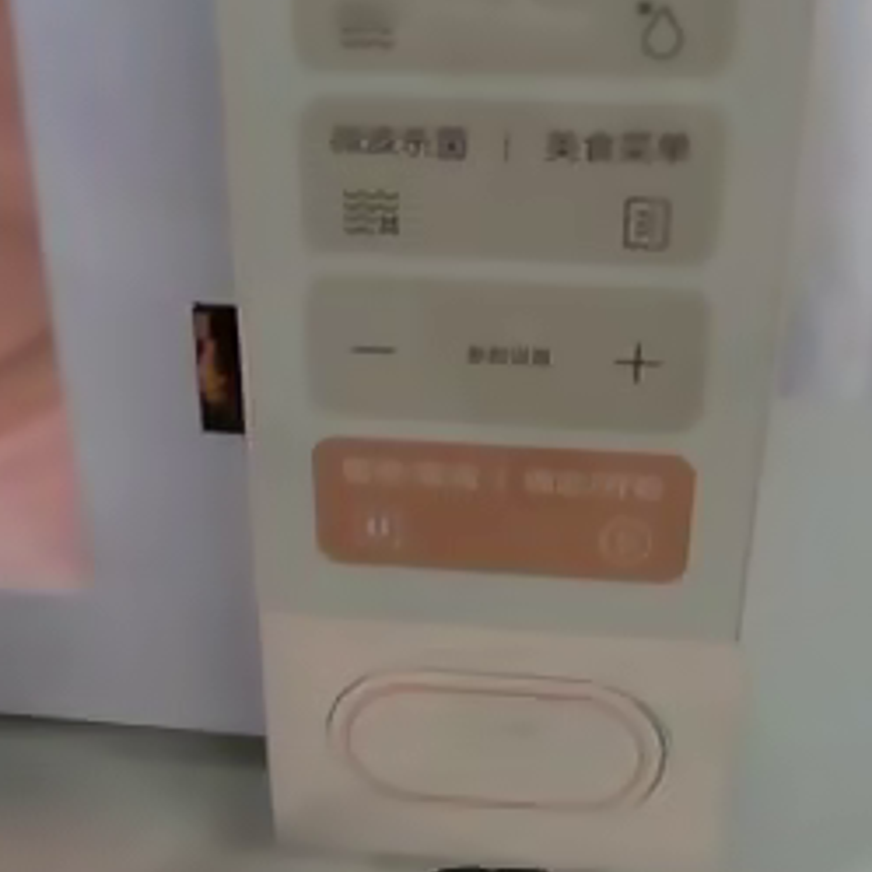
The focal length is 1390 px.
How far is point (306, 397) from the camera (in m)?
0.212
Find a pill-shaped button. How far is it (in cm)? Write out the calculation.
Position in the image: (499, 737)
Edge pixels: (330, 732), (662, 750)
Size in the image = √((662 − 330)² + (750 − 732)²) = 332 px
True size ≈ 5.7 cm
Distance from the camera = focal length × true size / size in the image = 1390 × 5.7 / 332 = 23.9 cm
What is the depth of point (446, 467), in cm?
21.4
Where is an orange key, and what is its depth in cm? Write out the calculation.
Position in the image: (506, 509)
Edge pixels: (317, 502), (692, 519)
Size in the image = √((692 − 317)² + (519 − 502)²) = 375 px
True size ≈ 5.9 cm
Distance from the camera = focal length × true size / size in the image = 1390 × 5.9 / 375 = 21.9 cm
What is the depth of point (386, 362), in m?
0.207
